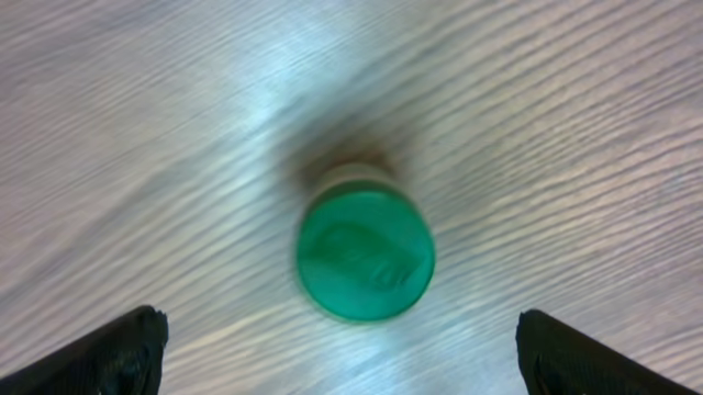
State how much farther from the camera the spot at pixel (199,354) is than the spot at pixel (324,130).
3.6 cm
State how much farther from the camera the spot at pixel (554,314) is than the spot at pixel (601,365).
20.0 cm
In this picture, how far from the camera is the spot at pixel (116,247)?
24.5 cm
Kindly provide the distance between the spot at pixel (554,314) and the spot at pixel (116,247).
32.0 cm
